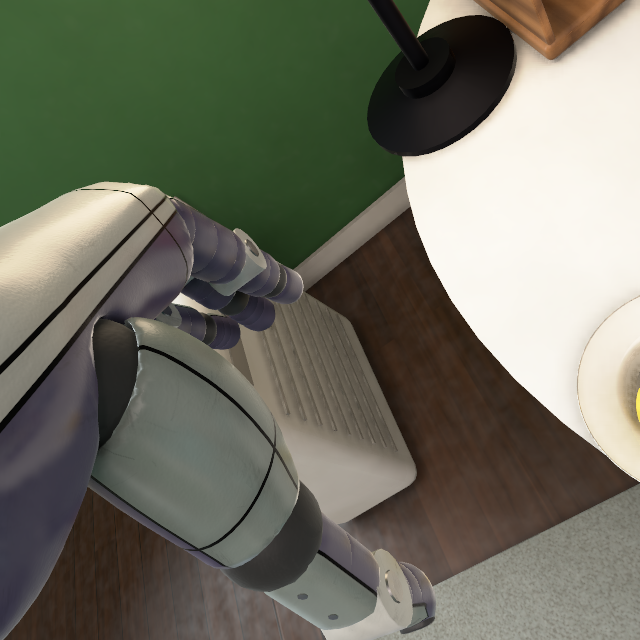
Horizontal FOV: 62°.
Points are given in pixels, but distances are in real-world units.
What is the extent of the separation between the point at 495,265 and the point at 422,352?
0.870 m

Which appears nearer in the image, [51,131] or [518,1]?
[518,1]

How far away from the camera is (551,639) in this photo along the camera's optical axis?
1.027m

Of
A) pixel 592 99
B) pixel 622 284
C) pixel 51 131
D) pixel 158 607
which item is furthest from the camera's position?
pixel 158 607

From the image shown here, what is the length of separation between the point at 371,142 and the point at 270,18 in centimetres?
43.2

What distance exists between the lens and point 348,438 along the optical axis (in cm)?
110.2

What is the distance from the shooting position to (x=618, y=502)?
1040 mm

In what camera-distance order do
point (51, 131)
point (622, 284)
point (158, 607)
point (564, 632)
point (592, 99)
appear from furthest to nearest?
point (158, 607) > point (51, 131) > point (564, 632) > point (592, 99) > point (622, 284)

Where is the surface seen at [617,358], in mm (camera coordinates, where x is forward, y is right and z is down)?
(463, 261, 34)

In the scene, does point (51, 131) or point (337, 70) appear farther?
point (337, 70)

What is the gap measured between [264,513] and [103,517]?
7.328 feet

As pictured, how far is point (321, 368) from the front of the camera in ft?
3.975

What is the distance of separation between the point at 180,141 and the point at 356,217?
587 mm

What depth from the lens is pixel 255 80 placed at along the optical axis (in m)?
1.219

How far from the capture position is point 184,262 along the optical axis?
0.114 metres

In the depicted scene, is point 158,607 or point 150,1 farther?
point 158,607

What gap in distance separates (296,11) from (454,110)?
63.9 centimetres

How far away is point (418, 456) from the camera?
1.343 m

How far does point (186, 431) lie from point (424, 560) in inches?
51.64

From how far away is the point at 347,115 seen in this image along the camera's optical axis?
4.466 feet

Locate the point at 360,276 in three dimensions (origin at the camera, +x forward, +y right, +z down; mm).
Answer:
(1675, 128, -138)

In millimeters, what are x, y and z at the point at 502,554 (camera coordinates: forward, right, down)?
(1132, 391, 502)

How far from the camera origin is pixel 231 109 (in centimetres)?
125.4
